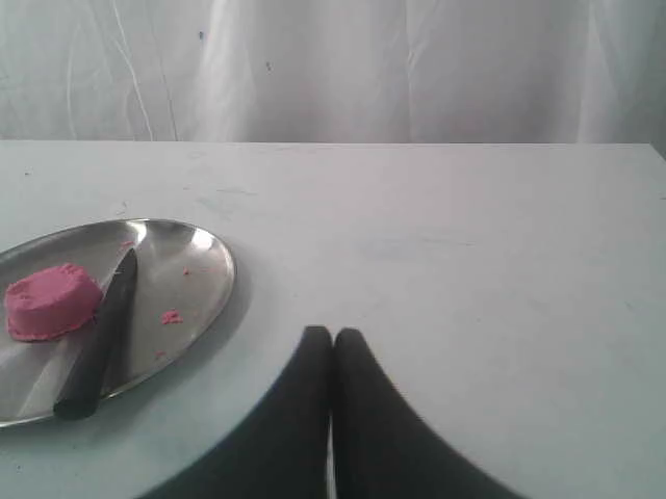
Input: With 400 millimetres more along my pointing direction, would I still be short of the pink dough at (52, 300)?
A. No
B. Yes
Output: A. No
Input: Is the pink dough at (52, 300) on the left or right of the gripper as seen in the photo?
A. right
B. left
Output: B. left
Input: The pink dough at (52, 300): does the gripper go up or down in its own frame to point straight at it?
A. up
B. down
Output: B. down
